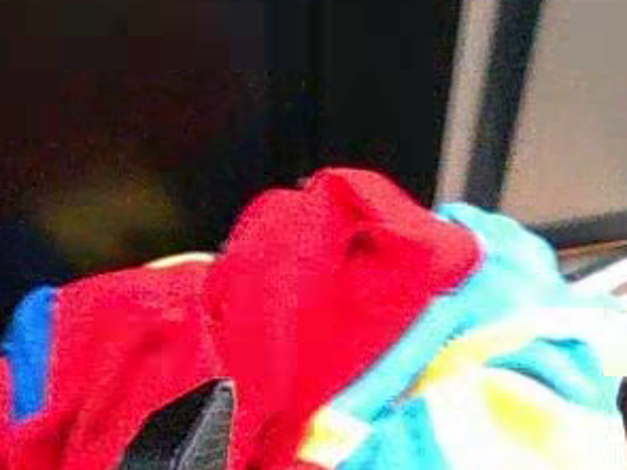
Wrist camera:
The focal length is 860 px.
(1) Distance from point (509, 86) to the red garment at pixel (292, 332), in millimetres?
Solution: 645 millimetres
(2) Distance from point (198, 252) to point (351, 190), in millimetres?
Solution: 129 millimetres
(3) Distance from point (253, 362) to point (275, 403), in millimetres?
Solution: 19 millimetres
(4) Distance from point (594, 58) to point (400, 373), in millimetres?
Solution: 720 millimetres
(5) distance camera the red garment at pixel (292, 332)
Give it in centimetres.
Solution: 28.3 centimetres
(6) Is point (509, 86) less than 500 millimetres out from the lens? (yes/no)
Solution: no
